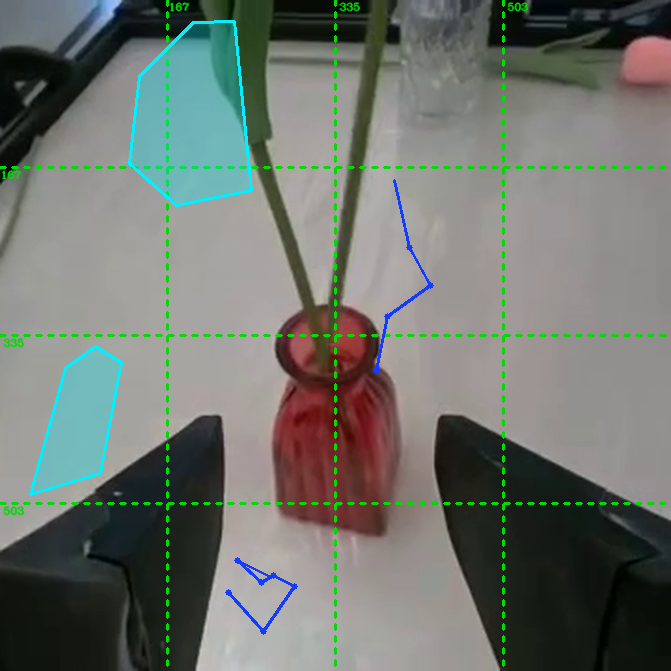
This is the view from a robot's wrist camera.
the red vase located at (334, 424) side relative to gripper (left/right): right
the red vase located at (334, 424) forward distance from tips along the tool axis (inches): 4.6
